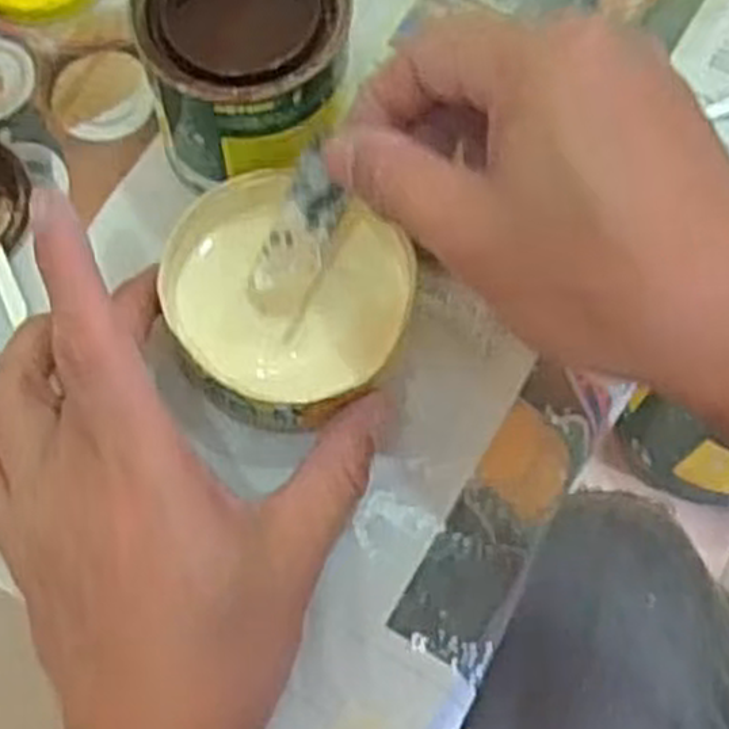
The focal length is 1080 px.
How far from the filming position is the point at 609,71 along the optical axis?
0.274 meters

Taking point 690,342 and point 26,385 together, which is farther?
point 26,385

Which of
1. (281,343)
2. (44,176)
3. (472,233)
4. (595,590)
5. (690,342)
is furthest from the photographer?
(595,590)

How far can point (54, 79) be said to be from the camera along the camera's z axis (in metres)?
0.424

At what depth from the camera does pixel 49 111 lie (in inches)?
16.49

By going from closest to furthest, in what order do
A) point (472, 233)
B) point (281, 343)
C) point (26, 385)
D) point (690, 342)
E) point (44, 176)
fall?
point (690, 342), point (472, 233), point (26, 385), point (281, 343), point (44, 176)

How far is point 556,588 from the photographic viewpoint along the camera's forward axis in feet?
1.656

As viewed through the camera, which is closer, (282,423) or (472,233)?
(472,233)

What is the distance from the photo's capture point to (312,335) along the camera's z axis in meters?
0.373

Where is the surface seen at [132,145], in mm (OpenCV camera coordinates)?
(-91, -86, 416)

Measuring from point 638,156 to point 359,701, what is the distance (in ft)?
0.639

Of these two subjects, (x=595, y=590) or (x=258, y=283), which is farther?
(x=595, y=590)

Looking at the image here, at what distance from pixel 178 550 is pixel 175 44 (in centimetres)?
16.1

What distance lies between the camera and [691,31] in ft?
1.433

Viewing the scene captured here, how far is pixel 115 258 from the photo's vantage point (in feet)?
1.309

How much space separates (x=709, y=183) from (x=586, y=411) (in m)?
0.132

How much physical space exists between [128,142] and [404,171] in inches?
6.18

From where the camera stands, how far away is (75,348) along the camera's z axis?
11.98 inches

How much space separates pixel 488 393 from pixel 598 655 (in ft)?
0.558

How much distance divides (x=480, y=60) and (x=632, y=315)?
0.079 meters

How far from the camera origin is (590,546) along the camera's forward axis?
1.691 feet

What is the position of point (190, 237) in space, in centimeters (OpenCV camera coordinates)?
(-5.9, -4.3, 35.9)

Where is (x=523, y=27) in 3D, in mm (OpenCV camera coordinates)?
(40, -85, 275)
